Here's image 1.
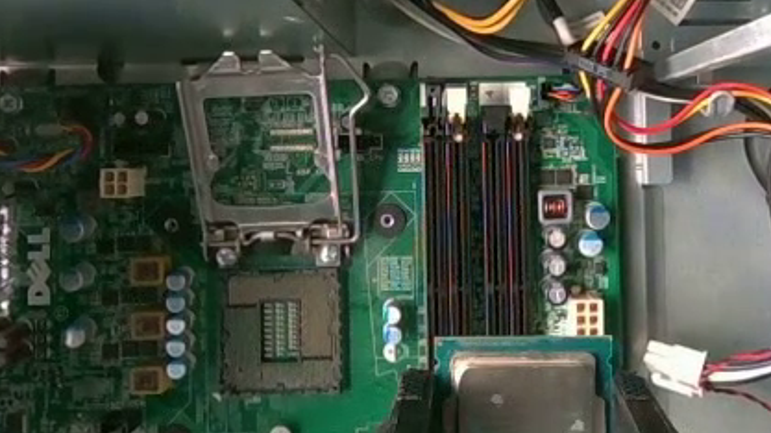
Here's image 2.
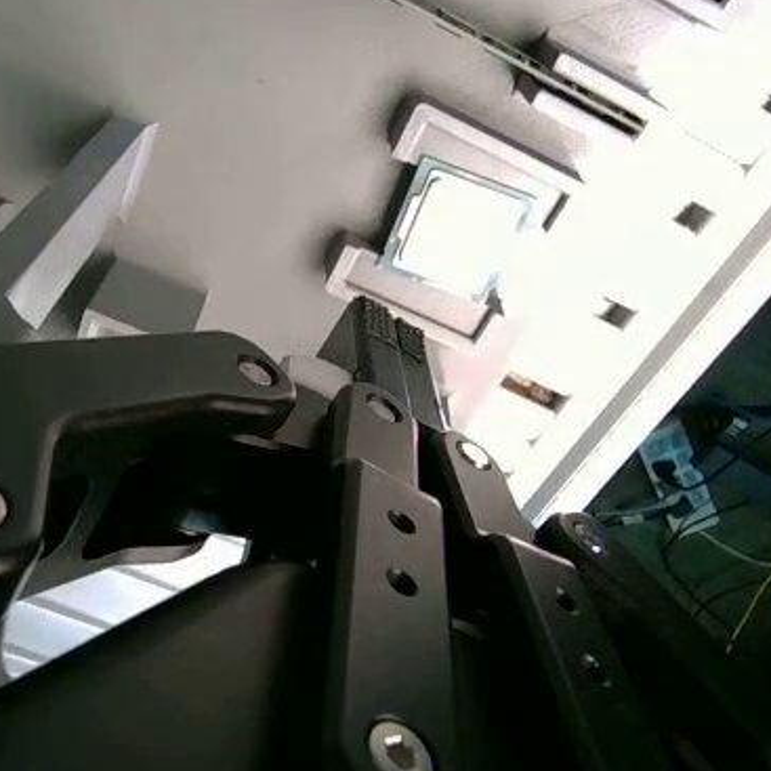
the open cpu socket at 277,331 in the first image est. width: 4.0cm
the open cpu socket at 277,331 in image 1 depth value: 25.1cm
